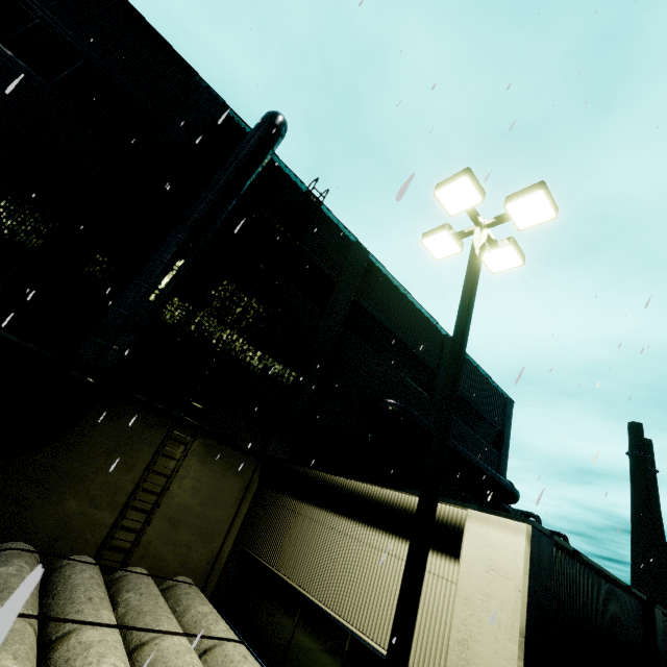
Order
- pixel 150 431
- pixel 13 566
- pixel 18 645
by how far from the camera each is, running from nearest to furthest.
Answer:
pixel 18 645, pixel 13 566, pixel 150 431

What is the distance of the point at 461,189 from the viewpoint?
6016 millimetres

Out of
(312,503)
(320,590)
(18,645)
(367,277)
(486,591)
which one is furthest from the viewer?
(367,277)

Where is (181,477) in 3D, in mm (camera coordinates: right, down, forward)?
(-4284, 4078, 9422)

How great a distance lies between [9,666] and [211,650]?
9.86ft

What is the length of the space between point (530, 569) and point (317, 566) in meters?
4.48

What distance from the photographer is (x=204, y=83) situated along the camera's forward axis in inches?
454

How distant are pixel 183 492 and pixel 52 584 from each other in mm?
3829

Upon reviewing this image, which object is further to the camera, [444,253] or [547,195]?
[444,253]

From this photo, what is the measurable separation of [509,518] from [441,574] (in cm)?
156

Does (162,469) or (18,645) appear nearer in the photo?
(18,645)

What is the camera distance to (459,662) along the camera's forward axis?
4.58 metres

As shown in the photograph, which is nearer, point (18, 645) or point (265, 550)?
point (18, 645)

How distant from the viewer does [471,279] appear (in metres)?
5.87

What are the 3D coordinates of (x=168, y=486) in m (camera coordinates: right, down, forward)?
(-4.43, 4.10, 8.95)

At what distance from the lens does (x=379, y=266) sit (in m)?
16.3

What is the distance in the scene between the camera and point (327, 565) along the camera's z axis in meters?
7.16

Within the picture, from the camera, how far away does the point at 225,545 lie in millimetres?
9719

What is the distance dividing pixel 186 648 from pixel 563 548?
20.3ft

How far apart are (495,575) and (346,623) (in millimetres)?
3131

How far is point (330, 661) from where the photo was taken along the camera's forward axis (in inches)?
242

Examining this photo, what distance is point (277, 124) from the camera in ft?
38.2

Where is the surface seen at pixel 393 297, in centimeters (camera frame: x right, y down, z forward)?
(303, -182, 1686)
